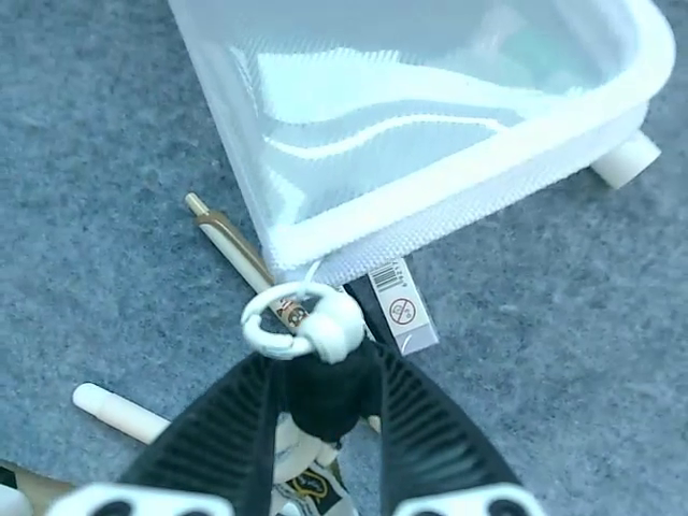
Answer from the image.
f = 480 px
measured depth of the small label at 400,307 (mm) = 189
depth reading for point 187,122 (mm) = 224
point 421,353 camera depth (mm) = 202
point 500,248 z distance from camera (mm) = 199
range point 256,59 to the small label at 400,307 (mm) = 126
